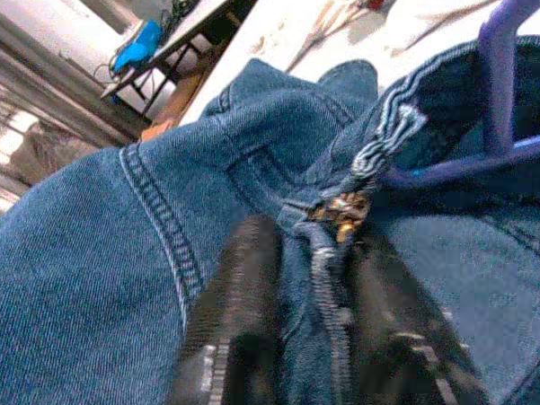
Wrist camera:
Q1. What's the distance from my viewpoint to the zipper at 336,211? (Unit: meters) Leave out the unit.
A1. 0.085

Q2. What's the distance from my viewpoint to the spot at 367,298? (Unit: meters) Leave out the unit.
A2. 0.066

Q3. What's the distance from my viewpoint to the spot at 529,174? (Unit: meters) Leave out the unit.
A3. 0.093

